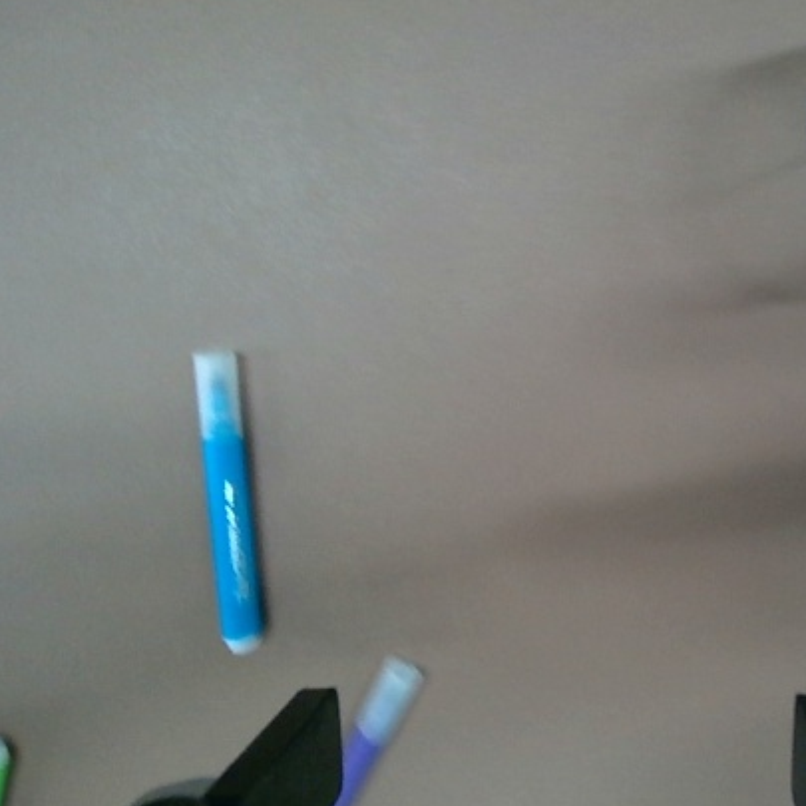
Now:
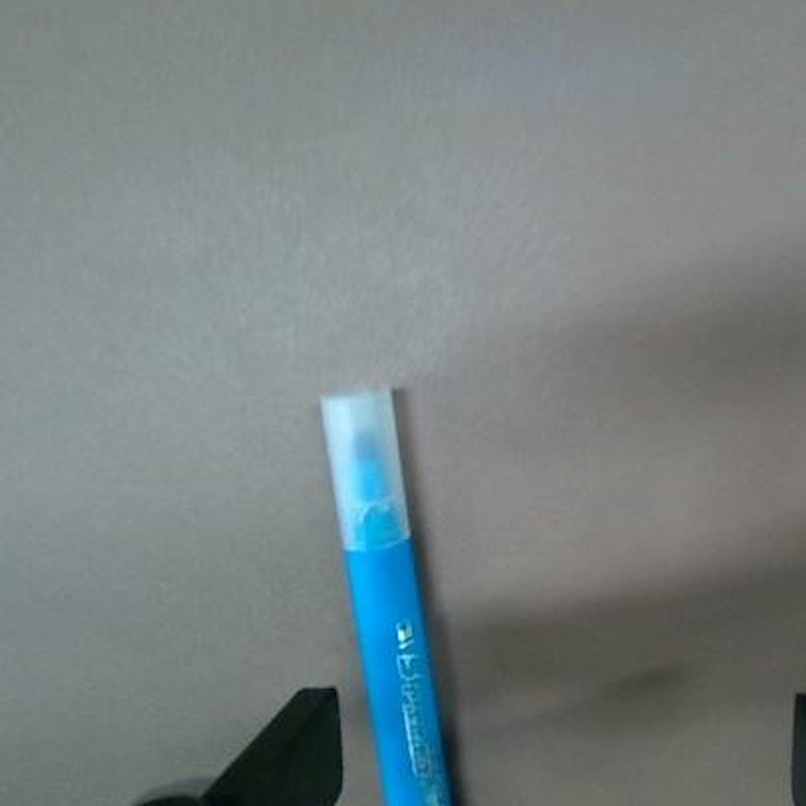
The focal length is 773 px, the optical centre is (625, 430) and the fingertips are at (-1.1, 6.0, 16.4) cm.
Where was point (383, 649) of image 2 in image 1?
[220, 497]
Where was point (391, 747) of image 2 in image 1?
[221, 549]
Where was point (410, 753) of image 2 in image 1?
[233, 555]
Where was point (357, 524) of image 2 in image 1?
[210, 425]
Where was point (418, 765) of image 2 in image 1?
[237, 562]
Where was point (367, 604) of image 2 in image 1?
[213, 471]
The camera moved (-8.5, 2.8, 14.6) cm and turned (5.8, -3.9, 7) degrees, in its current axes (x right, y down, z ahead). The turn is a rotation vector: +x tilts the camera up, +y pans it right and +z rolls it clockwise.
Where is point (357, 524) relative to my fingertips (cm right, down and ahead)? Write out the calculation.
Match in image 1: (210, 425)
Lens distortion: too large to triangulate
Estimated depth ≈ 17.9 cm
Right of the camera = (x − centre x) × depth / focal length = (357 − 625) × 17.9 / 773 = -6.2 cm
Down from the camera = (y − centre y) × depth / focal length = (524 − 430) × 17.9 / 773 = 2.2 cm
Offset = (right, down, depth) − fingertips = (-6.2, 2.2, 17.9) − (-1.1, 6.0, 16.4) = (-5.1, -3.8, 1.5) cm
Between the fingers? no
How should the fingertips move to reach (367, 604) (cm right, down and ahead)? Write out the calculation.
Match in image 1: (213, 471)
Lens distortion: too large to triangulate
Estimated depth ≈ 18.1 cm
Right of the camera = (x − centre x) × depth / focal length = (367 − 625) × 18.1 / 773 = -6.0 cm
Down from the camera = (y − centre y) × depth / focal length = (604 − 430) × 18.1 / 773 = 4.1 cm
Offset = (right, down, depth) − fingertips = (-6.0, 4.1, 18.1) − (-1.1, 6.0, 16.4) = (-4.9, -1.9, 1.7) cm
Between the fingers? no
